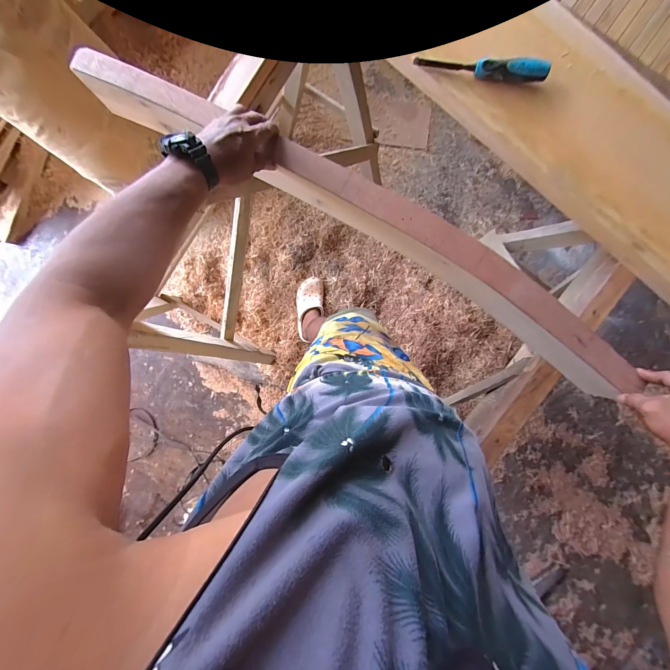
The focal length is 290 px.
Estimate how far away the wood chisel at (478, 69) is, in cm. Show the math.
Endpoints: (413, 64), (551, 64)
Physical size ≈ 24.6 cm
Size in the image = 551 − 413 = 138 px
Depth = focal length × physical size ÷ size in the image = 290 × 24.6 ÷ 138 = 51.7 cm
